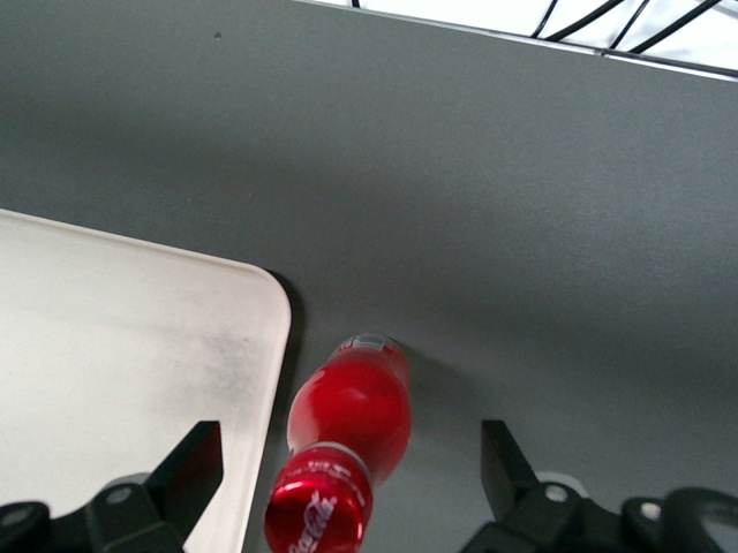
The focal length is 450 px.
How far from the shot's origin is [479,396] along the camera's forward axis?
0.282m

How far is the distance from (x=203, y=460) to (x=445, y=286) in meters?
0.188

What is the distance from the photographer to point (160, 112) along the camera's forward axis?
0.291 m

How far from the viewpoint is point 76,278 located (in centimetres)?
29.0

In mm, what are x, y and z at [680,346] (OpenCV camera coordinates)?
(194, 44, 278)

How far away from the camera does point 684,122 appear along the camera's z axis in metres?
0.281

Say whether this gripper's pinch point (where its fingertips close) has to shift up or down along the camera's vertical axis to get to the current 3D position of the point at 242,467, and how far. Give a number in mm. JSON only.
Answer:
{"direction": "down", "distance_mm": 69}

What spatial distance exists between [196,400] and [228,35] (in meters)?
0.240

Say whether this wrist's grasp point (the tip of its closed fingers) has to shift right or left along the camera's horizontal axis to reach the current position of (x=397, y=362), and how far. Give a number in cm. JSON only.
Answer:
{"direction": "right", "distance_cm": 2.2}

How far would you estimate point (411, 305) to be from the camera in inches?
11.18

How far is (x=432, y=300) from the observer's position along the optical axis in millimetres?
284

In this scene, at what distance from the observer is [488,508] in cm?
28.0

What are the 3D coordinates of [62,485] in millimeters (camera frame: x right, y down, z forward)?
(-203, 136, 287)

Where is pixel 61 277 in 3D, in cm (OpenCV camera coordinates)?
(-20.6, 0.0, 29.0)

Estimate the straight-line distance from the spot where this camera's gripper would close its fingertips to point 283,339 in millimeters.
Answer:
139

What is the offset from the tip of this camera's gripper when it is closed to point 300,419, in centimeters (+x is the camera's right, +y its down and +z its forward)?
(-1.7, -0.1, 0.8)

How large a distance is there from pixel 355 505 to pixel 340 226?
0.195m

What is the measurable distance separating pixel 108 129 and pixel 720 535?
1.150 feet

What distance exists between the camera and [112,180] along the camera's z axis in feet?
0.955

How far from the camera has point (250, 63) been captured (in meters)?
0.289

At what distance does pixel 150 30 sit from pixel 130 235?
0.449 ft

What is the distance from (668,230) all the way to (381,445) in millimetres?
240
